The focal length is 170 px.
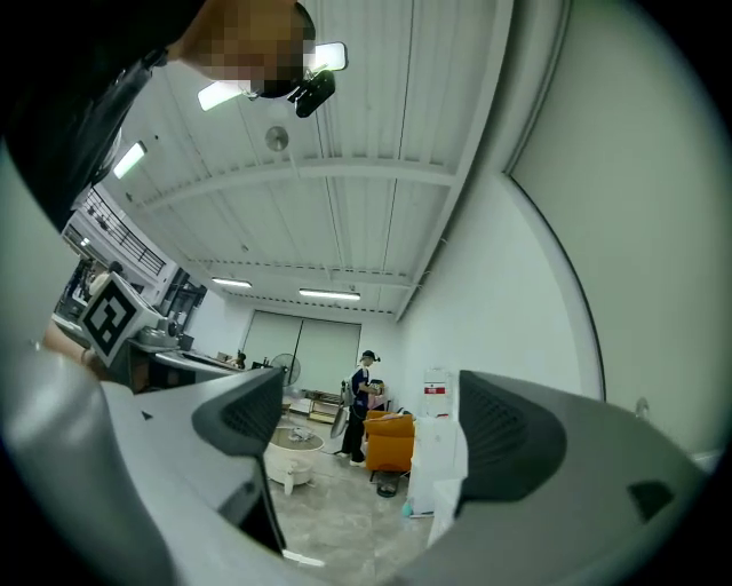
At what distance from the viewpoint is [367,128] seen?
1.126m

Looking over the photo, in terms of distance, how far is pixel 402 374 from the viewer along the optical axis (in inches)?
142.16

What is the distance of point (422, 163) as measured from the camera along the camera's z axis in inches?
52.31

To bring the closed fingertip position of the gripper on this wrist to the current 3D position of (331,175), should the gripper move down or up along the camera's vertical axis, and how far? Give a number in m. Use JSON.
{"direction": "up", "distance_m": 1.067}

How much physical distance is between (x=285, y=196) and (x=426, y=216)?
1.668 metres

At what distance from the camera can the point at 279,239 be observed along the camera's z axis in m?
2.450

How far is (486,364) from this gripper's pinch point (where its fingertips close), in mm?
1262

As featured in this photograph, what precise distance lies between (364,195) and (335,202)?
34.2 cm

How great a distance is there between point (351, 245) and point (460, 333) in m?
1.819

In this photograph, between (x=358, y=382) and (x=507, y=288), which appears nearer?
(x=507, y=288)

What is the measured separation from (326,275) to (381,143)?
224.5 cm

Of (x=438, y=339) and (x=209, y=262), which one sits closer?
(x=438, y=339)

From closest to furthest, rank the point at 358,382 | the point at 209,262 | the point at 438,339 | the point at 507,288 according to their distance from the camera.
the point at 507,288 → the point at 438,339 → the point at 358,382 → the point at 209,262

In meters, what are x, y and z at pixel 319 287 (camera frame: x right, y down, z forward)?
(-1.077, -0.013, 3.769)

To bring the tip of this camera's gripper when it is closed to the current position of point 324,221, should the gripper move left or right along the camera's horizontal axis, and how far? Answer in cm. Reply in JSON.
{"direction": "left", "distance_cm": 55.2}

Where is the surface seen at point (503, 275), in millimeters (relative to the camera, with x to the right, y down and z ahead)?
(855, -83, 922)

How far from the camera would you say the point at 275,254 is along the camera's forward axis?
281.0 cm

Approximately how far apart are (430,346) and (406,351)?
1.453m

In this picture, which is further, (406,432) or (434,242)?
(434,242)

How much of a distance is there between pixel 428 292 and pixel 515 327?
5.857ft

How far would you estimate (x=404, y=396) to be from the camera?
3027mm

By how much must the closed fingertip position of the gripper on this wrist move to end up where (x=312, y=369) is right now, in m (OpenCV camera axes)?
(-1.433, 2.056, 4.052)

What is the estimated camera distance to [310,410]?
3558 millimetres

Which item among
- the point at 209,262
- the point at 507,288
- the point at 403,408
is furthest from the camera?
the point at 209,262

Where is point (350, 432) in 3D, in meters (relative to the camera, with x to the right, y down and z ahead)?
(-0.228, 1.887, 1.878)

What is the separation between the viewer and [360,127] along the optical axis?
3.681ft

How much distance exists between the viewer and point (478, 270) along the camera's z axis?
1.227 meters
